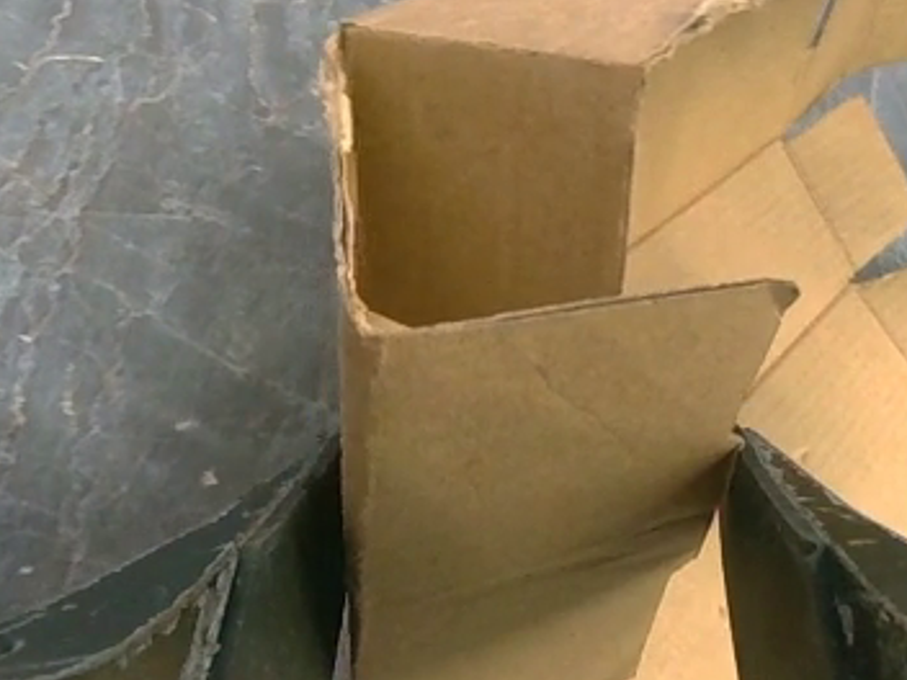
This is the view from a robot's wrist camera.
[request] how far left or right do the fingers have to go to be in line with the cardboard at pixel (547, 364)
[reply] About 2 millimetres right, I think.
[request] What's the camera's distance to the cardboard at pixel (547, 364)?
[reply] Approximately 110 millimetres.
